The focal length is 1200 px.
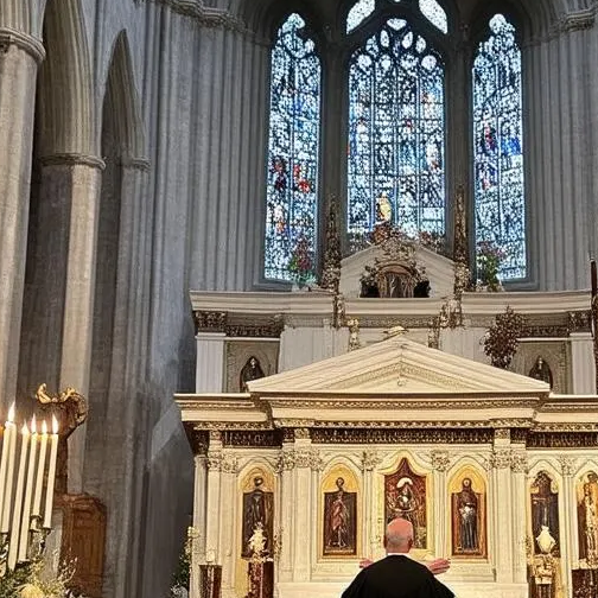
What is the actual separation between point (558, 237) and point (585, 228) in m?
1.12

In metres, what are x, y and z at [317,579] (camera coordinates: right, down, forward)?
(0.20, 3.12, 13.15)

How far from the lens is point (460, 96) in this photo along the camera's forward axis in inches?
1034

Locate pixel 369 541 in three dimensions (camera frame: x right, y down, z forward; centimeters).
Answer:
(79, 274, 1337)

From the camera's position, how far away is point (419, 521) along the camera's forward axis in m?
13.4

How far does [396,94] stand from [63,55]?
10907mm

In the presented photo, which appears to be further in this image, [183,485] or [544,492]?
[183,485]

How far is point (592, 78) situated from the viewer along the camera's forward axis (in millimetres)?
21384

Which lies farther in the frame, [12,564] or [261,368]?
[261,368]

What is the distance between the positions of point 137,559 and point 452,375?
7.23m

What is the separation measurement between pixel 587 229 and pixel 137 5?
8.72m

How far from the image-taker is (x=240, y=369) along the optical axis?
63.8 feet

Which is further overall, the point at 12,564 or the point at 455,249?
the point at 455,249

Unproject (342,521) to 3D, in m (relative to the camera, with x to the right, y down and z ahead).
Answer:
(0.49, 2.53, 13.49)

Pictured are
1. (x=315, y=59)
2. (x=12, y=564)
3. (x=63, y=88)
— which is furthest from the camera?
(x=315, y=59)

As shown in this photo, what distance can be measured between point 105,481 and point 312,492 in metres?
5.74

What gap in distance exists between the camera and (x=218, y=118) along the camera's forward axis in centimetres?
2310

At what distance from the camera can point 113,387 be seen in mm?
18888

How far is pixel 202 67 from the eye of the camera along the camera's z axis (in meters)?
22.8

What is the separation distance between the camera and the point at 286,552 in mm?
13275

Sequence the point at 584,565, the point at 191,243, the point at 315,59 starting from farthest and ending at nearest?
the point at 315,59 → the point at 191,243 → the point at 584,565

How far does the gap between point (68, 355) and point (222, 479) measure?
3.66m

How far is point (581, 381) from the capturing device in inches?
731
